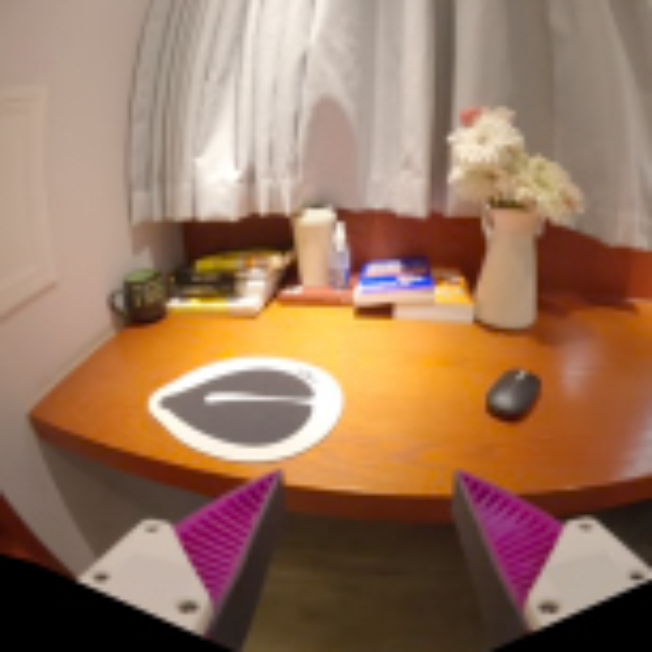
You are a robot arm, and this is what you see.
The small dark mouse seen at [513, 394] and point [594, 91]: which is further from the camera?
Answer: point [594, 91]
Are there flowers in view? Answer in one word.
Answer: Yes
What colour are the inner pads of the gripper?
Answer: Purple or magenta
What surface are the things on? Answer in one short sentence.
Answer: They are on a wooden desk.
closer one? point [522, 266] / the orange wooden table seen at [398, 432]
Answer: the orange wooden table seen at [398, 432]
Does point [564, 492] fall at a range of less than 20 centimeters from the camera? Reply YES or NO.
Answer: NO
